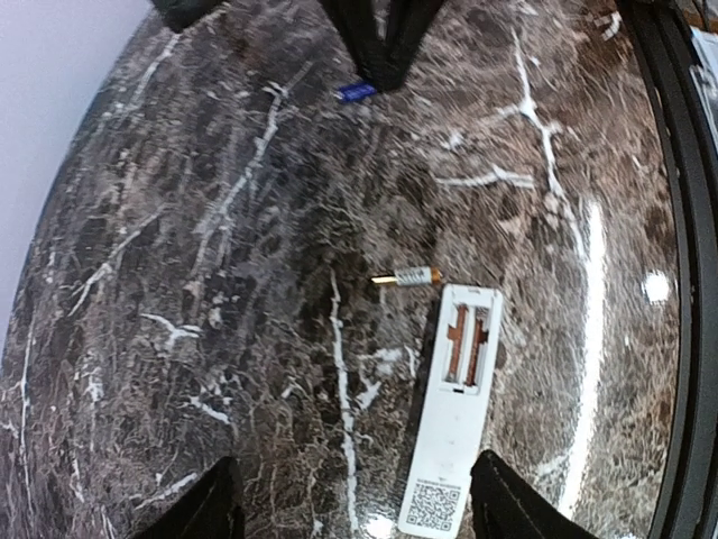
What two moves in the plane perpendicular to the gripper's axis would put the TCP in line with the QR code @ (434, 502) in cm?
Right: 4.4 cm / down: 10.4 cm
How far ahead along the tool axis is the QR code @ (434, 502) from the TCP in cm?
5.3 cm
